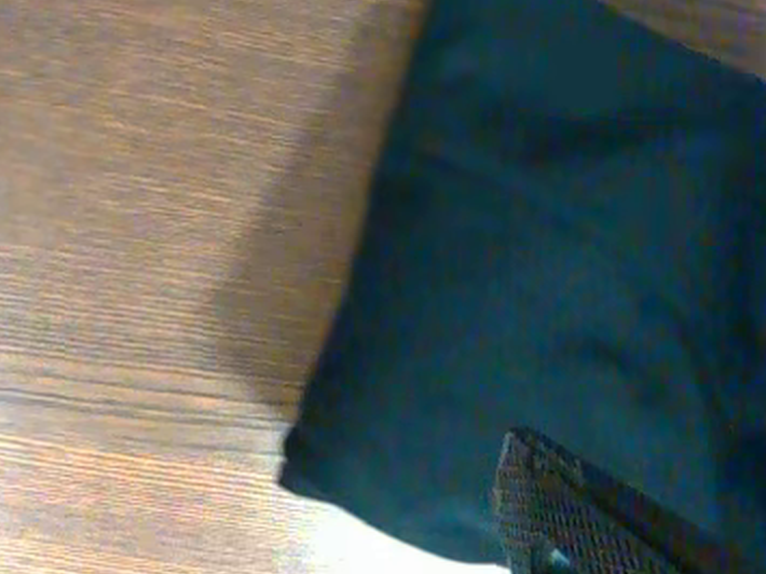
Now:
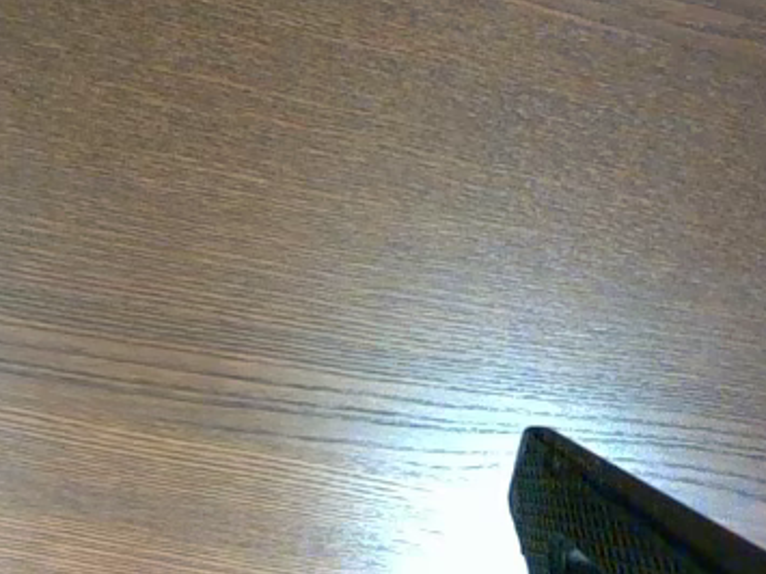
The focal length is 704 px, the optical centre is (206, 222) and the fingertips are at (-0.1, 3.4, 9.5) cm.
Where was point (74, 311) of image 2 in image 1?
[41, 334]
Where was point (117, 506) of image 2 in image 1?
[92, 527]
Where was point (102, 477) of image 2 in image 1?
[76, 499]
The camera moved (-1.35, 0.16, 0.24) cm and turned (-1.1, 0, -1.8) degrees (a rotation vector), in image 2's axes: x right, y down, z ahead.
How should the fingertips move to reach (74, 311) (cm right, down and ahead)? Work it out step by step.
Match in image 1: (41, 334)
Lens distortion: small
Corrected for the turn = (41, 334) rotated by (1.1, 0, 1.8) degrees = (38, 315)
Disparity in x = 38 - 74 = -36 px
Pixels from centre = 38 - 206 = -168 px
Depth = (focal length * move right - pixels from centre * move ahead) / disparity = (704 * (-1.35) - (-168) * 0.24) / (-36) = (-950.4 - (-40.32)) / (-36) = -910.08 / (-36) = 25.3 cm
Right of the camera = (x - centre x) * depth / focal length = (74 - 206) * 25.3 / 704 = -4.7 cm
Down from the camera = (y - centre y) * depth / focal length = (311 - 222) * 25.3 / 704 = 3.2 cm
From the fingertips = (right, down, depth) - fingertips = (-4.7, 3.2, 25.3) - (-0.1, 3.4, 9.5) = (-4.6, -0.2, 15.8) cm
Would the fingertips close on that exact spot? no
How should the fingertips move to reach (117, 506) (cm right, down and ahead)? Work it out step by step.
Match in image 1: (92, 527)
Lens distortion: small
Corrected for the turn = (92, 527) rotated by (1.1, 0, 1.8) degrees = (84, 507)
Disparity in x = 84 - 117 = -33 px
Pixels from centre = 84 - 206 = -122 px
Depth = (focal length * move right - pixels from centre * move ahead) / disparity = (704 * (-1.35) - (-122) * 0.24) / (-33) = (-950.4 - (-29.28)) / (-33) = -921.12 / (-33) = 27.9 cm
Right of the camera = (x - centre x) * depth / focal length = (117 - 206) * 27.9 / 704 = -3.5 cm
Down from the camera = (y - centre y) * depth / focal length = (506 - 222) * 27.9 / 704 = 11.3 cm
From the fingertips = (right, down, depth) - fingertips = (-3.5, 11.3, 27.9) - (-0.1, 3.4, 9.5) = (-3.4, 7.9, 18.4) cm
Would the fingertips close on that exact spot? no
